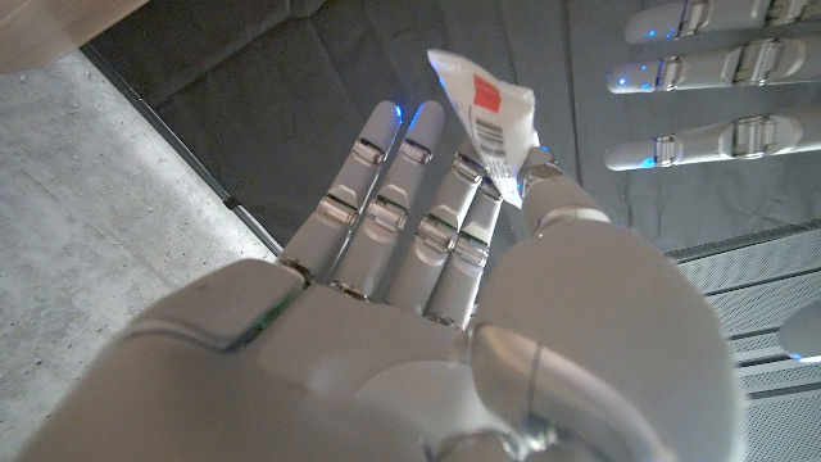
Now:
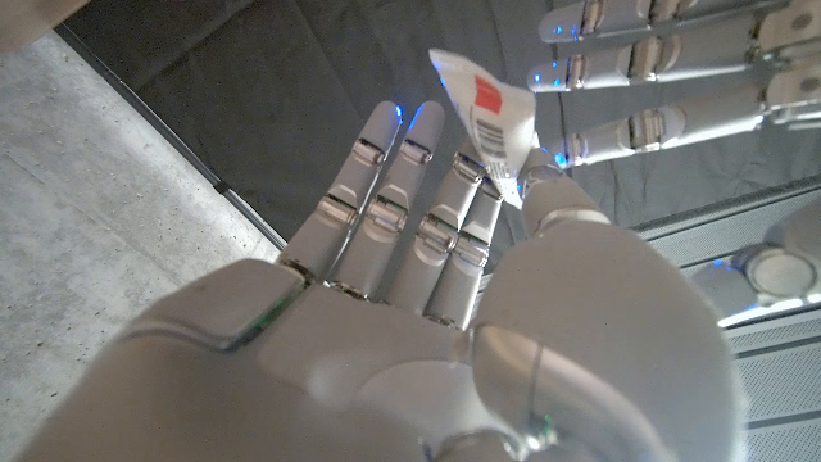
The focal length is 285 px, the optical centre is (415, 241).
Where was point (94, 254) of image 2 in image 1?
[100, 269]
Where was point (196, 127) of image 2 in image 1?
[210, 144]
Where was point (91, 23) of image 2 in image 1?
[116, 42]
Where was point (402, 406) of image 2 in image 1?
moved
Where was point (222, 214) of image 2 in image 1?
[230, 229]
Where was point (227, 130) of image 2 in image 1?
[240, 148]
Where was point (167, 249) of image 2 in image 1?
[174, 264]
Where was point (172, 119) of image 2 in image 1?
[187, 136]
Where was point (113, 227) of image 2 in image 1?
[122, 242]
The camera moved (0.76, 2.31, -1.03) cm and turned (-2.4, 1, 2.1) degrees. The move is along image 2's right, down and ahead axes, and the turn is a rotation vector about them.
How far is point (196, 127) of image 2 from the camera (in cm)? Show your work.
Match in image 1: (210, 144)
Lens distortion: small, but non-square pixels can throw off triangulation
Estimated depth ≈ 60.5 cm
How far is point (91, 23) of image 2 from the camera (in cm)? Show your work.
Match in image 1: (116, 42)
Lens distortion: small, but non-square pixels can throw off triangulation
Estimated depth ≈ 48.9 cm
